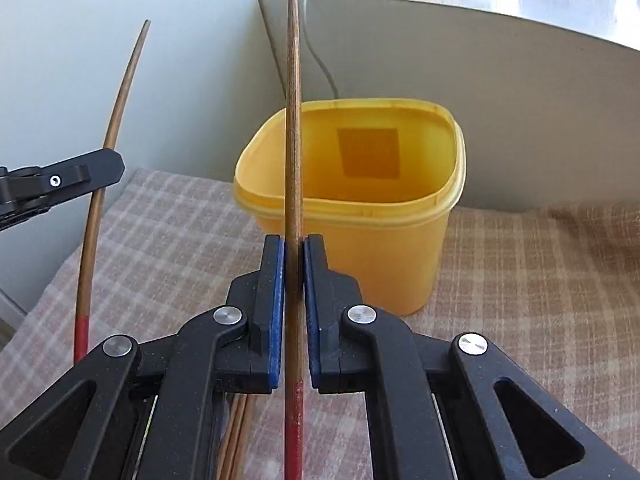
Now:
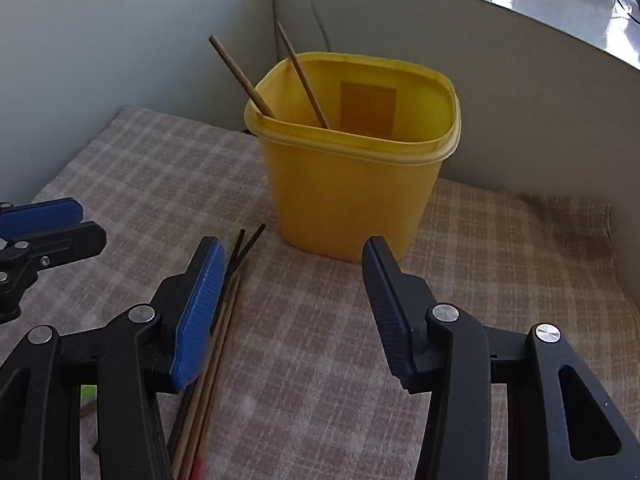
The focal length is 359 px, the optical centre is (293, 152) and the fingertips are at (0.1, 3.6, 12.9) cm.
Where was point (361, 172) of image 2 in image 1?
[358, 238]
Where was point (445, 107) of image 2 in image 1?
[448, 142]
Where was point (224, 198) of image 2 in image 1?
[238, 259]
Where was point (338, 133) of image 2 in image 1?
[327, 202]
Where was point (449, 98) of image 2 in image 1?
[451, 131]
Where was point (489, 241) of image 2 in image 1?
[519, 271]
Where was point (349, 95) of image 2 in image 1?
[348, 142]
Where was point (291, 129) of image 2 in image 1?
[279, 202]
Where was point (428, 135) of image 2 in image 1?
[433, 179]
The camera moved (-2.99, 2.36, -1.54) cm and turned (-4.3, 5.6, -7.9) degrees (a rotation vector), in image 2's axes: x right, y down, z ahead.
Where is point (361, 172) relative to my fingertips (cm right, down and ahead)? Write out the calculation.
In image 1: (358, 238)
Lens distortion: small
With the camera's turn undone = (358, 238) rotated by (4.3, -5.6, 7.9) degrees = (311, 215)
Shift in x = 311 - 361 = -50 px
Pixels from centre = 311 - 293 = 18 px
Depth = (focal length * move right - pixels from centre * move ahead) / shift = (359 * (-2.99) - 18 * (-1.54)) / (-50) = (-1073.41 - (-27.72)) / (-50) = -1045.69 / (-50) = 20.9 cm
Right of the camera = (x - centre x) * depth / focal length = (361 - 293) * 20.9 / 359 = 4.0 cm
Down from the camera = (y - centre y) * depth / focal length = (172 - 152) * 20.9 / 359 = 1.2 cm
Offset = (right, down, depth) - fingertips = (4.0, 1.2, 20.9) - (0.1, 3.6, 12.9) = (3.9, -2.4, 8.0) cm
Between the fingers? no
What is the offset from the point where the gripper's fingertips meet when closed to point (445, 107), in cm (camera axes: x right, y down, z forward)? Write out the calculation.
In image 1: (448, 142)
Lens distortion: small
With the camera's turn undone = (448, 142) rotated by (4.3, -5.6, 7.9) degrees = (410, 134)
Shift in x = 410 - 445 = -35 px
Pixels from centre = 410 - 293 = 117 px
Depth = (focal length * move right - pixels from centre * move ahead) / shift = (359 * (-2.99) - 117 * (-1.54)) / (-35) = (-1073.41 - (-180.18)) / (-35) = -893.23 / (-35) = 25.5 cm
Right of the camera ≈ 11.6 cm
Down from the camera ≈ -3.4 cm
Offset = (right, down, depth) - fingertips = (11.6, -3.4, 25.5) - (0.1, 3.6, 12.9) = (11.5, -7.0, 12.6) cm
Between the fingers? no
